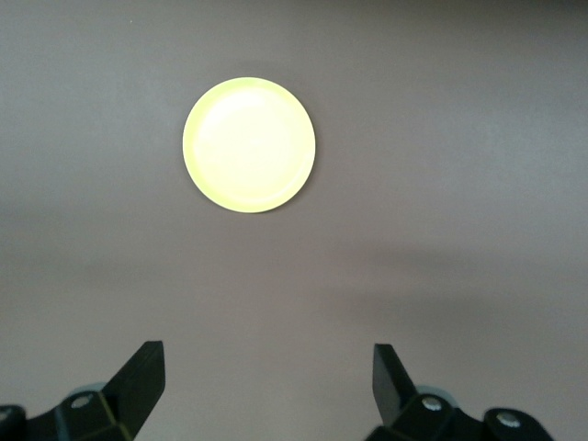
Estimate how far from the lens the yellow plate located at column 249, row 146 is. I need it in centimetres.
51.1 centimetres

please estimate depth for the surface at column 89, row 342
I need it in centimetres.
55.9 centimetres

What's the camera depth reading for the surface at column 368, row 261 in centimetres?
53.6 centimetres

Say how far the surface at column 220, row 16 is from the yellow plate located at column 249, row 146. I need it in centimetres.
18.2 centimetres

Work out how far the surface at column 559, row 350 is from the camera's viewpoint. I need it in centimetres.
55.3 centimetres

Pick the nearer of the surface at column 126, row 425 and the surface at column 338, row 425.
the surface at column 126, row 425

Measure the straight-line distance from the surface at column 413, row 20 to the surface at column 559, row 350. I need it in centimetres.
54.6 centimetres

